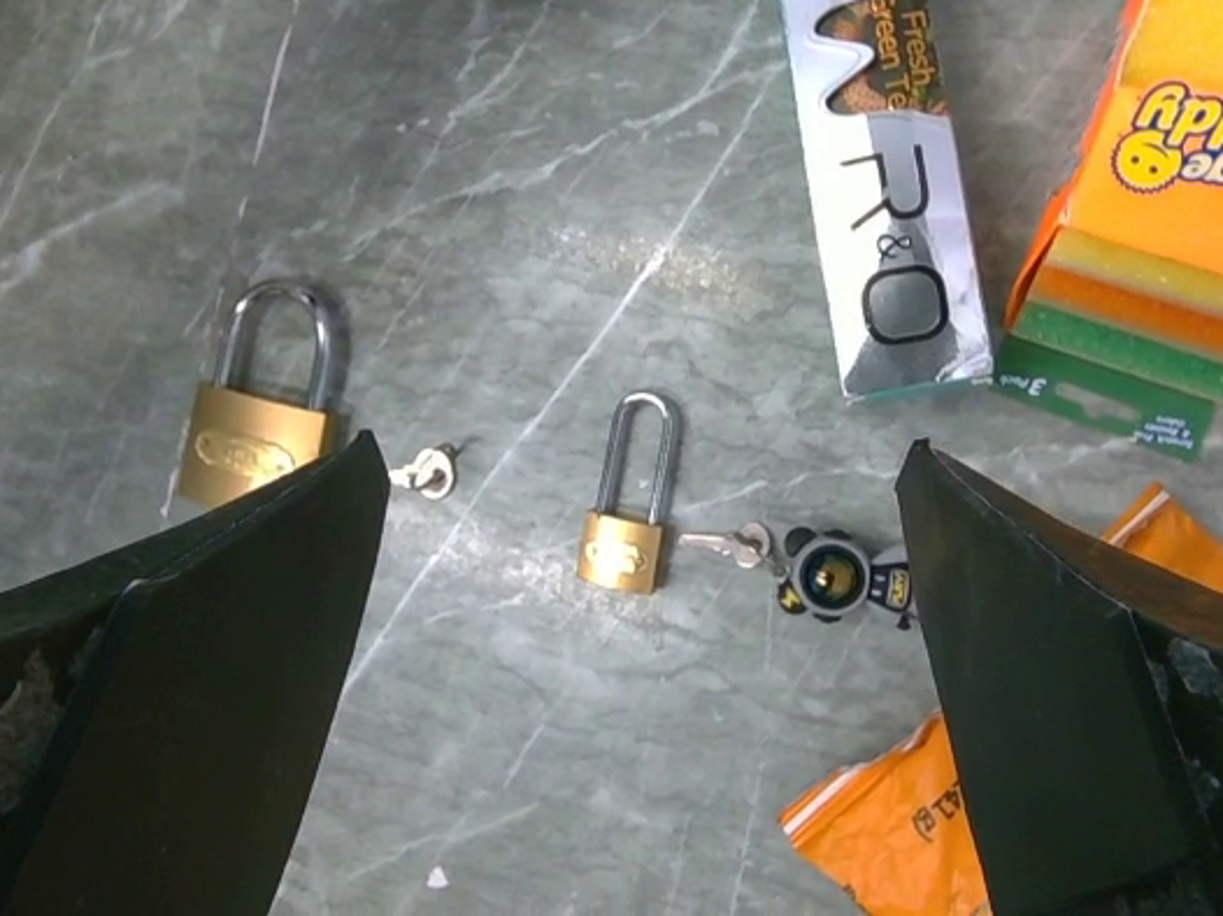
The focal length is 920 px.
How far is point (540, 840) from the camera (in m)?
0.352
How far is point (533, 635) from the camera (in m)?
0.357
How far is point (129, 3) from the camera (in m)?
0.426
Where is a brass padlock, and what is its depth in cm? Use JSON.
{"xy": [247, 440], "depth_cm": 37.8}
